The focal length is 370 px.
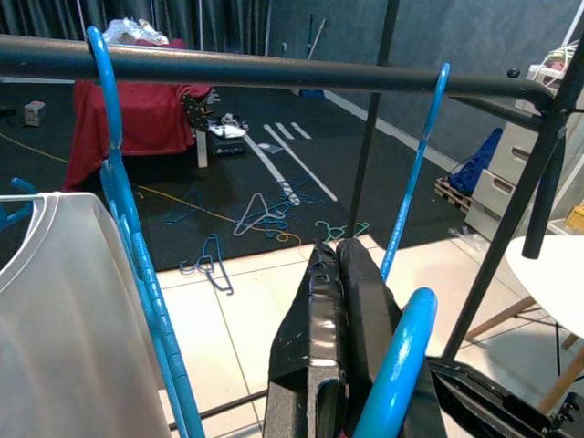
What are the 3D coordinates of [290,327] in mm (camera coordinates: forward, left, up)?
(76, 1, -22)

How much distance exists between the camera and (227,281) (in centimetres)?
125.2

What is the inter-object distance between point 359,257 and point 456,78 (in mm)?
291

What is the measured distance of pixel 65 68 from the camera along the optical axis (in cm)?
18.8

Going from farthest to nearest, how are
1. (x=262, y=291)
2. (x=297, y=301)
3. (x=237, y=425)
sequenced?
(x=262, y=291)
(x=237, y=425)
(x=297, y=301)

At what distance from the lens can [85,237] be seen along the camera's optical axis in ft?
1.18

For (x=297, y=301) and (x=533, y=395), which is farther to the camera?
(x=533, y=395)

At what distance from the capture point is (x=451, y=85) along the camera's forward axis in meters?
0.32

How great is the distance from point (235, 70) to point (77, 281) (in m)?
0.26

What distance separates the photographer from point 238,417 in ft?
2.94

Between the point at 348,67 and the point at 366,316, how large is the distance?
0.754 feet

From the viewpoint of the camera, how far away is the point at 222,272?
1284 millimetres

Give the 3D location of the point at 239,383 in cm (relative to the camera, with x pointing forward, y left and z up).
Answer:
(96.2, 14.5, -43.3)

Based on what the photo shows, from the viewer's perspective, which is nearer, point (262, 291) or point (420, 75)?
point (420, 75)

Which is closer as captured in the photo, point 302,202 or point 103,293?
point 103,293

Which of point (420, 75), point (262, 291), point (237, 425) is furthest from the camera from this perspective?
point (262, 291)

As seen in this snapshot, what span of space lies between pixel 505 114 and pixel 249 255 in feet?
3.47

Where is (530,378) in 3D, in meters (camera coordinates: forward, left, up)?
(1.075, -0.688, -0.469)

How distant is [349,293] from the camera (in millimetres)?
78

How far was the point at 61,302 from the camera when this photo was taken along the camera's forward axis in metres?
0.33

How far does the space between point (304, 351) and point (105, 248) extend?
36.9cm

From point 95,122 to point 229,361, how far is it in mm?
1066

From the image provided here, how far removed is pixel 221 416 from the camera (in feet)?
2.93
